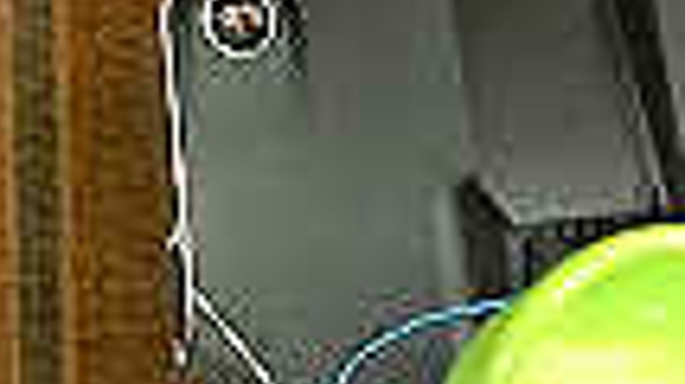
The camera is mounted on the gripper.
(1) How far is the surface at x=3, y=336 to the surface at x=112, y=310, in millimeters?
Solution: 120 mm
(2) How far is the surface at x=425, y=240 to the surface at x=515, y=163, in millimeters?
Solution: 119 mm
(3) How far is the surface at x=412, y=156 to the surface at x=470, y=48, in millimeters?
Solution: 130 mm
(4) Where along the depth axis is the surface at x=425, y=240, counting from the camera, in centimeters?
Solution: 44 cm
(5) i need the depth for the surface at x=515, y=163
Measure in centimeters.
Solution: 50 cm
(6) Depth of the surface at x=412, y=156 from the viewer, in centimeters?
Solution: 45 cm
